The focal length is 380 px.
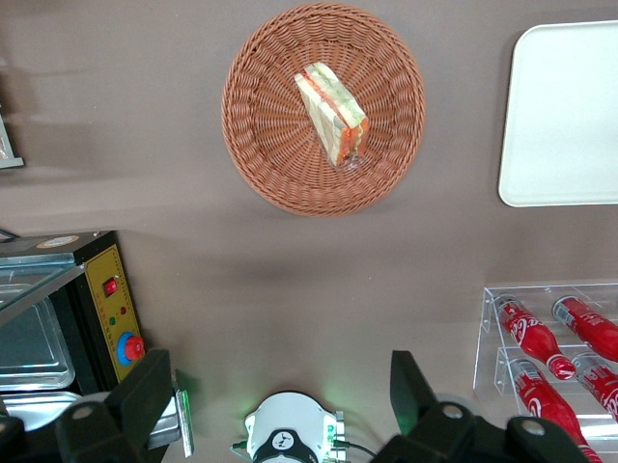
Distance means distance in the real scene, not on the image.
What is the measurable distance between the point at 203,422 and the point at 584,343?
0.74 meters

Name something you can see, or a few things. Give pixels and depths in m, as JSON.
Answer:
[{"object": "sandwich", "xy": [331, 113], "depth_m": 0.480}]

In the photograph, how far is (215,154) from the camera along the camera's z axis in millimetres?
615

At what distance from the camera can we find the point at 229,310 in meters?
0.70

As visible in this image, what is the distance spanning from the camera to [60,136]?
0.62 m

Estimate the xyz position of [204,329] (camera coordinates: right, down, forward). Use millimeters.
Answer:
(-207, 179, 722)

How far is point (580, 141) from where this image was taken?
58.2 cm

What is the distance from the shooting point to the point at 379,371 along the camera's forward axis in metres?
0.73

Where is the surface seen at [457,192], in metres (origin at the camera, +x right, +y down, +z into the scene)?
(0.240, -0.073, 0.617)

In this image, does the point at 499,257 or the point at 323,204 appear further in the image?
the point at 499,257

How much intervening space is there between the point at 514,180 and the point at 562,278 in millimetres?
205

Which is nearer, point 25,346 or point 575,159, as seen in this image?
point 575,159

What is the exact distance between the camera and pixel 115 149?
62.0 cm

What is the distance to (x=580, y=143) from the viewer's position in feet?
1.91

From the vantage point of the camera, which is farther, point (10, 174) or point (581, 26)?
point (10, 174)

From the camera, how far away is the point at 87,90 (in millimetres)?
592

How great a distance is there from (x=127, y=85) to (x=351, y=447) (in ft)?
2.64

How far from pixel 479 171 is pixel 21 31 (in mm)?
743
